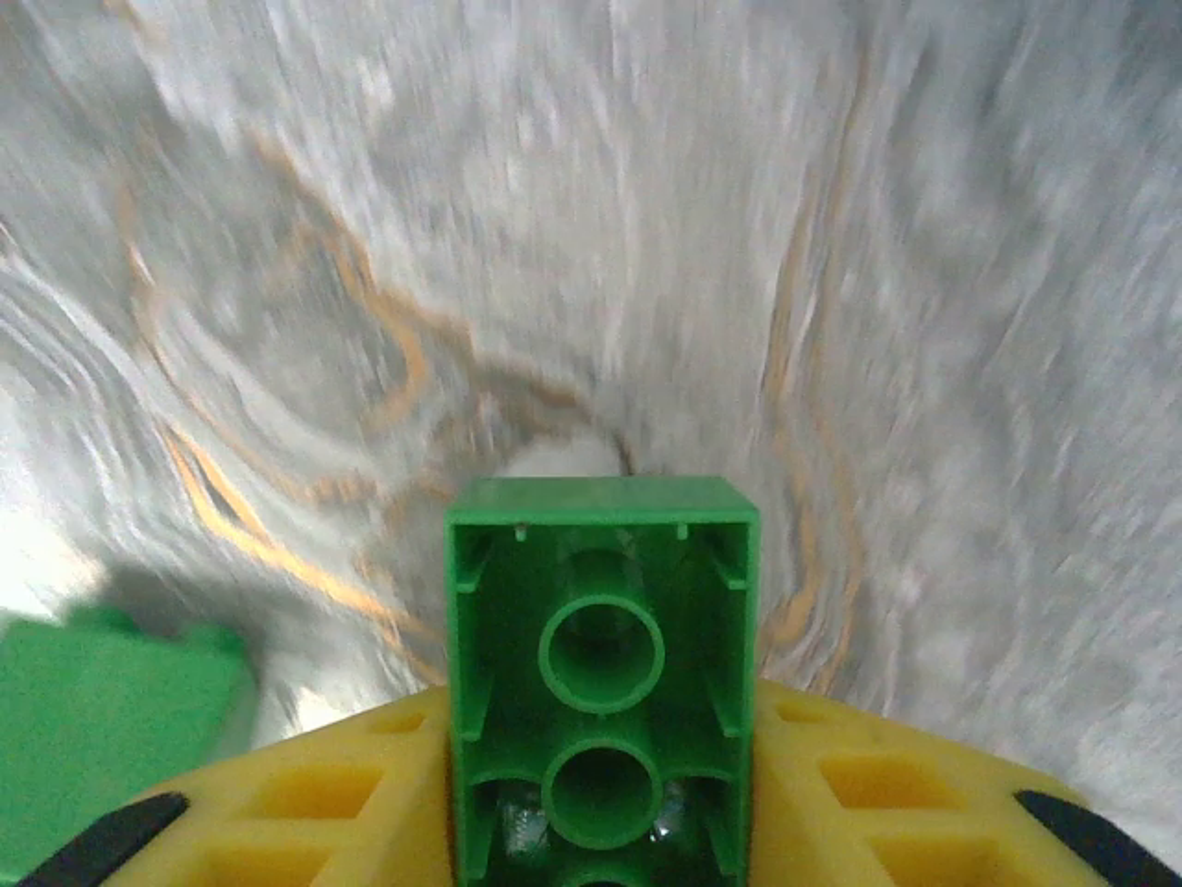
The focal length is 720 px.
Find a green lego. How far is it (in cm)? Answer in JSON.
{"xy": [601, 595], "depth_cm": 7.4}
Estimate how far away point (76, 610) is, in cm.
10.6
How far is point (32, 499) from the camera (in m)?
0.104
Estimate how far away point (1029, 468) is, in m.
0.117
